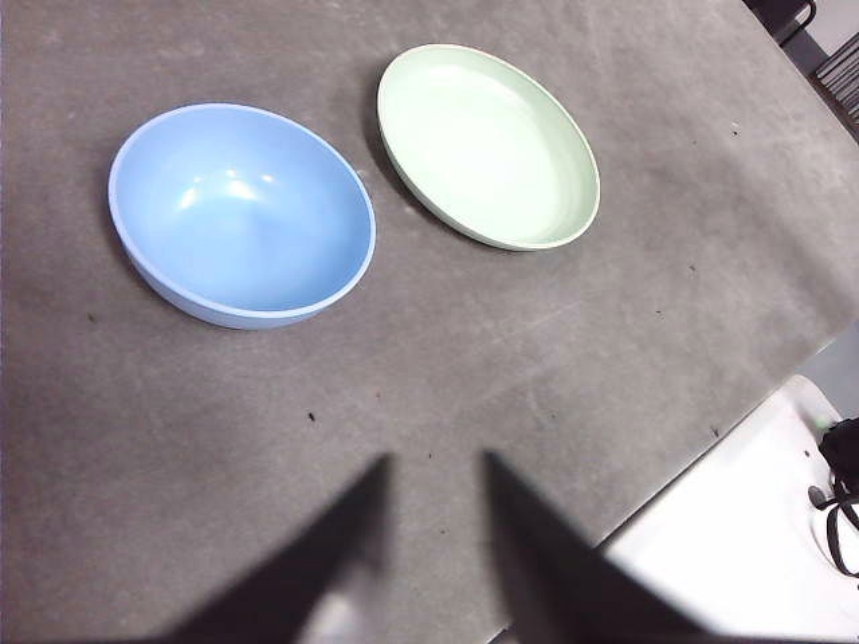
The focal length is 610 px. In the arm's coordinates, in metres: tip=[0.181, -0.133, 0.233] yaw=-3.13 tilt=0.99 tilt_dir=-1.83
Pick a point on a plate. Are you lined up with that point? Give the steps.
Plate: pixel (486, 146)
Spot straight below the gripper: (270, 617)
Error right in the picture: about 0.121 m
Error up in the picture: about 0.361 m
Picture right, in the arm's axes = (cos(yaw), sin(yaw)) = (cos(-3.13), sin(-3.13)) = (-1.000, -0.012)
Picture up, in the arm's axes = (-sin(yaw), cos(yaw)) = (0.012, -1.000)
Move = error right * picture right + error up * picture up = 0.121 * (-1.000, -0.012) + 0.361 * (0.012, -1.000) = (-0.117, -0.362) m
New position = tip + move = (0.181, -0.133) + (-0.117, -0.362) = (0.064, -0.495) m
Length of the move = sqrt((-0.117)^2 + (-0.362)^2) = 0.380 m
Lined up (within 0.02 m)? 0.380 >= 0.02, so no
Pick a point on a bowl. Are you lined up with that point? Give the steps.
Bowl: pixel (243, 216)
Spot straight below the gripper: (270, 617)
Error right in the picture: about -0.053 m
Error up in the picture: about 0.215 m
Picture right, in the arm's axes = (cos(yaw), sin(yaw)) = (cos(-3.13), sin(-3.13)) = (-1.000, -0.012)
Picture up, in the arm's axes = (-sin(yaw), cos(yaw)) = (0.012, -1.000)
Move = error right * picture right + error up * picture up = -0.053 * (-1.000, -0.012) + 0.215 * (0.012, -1.000) = (0.056, -0.214) m
New position = tip + move = (0.181, -0.133) + (0.056, -0.214) = (0.237, -0.347) m
Length of the move = sqrt(0.056^2 + (-0.214)^2) = 0.221 m
Lined up (within 0.02 m)? 0.221 >= 0.02, so no
